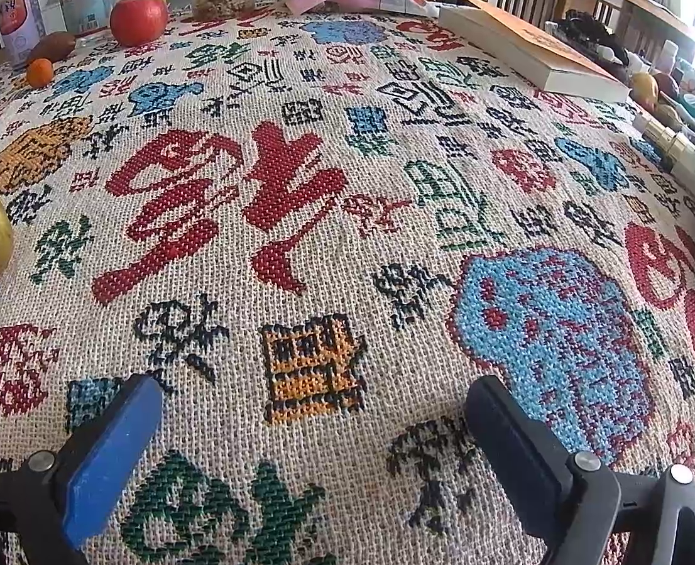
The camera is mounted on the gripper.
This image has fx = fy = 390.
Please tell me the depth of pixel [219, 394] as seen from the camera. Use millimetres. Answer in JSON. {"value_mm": 111}
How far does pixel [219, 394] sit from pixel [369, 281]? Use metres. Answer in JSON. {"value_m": 0.066}
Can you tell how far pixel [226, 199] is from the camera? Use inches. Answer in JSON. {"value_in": 6.5}
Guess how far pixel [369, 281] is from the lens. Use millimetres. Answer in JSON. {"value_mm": 141}
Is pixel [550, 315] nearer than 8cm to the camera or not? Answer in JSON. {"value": false}
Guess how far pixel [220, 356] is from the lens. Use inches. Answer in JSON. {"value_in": 4.7}
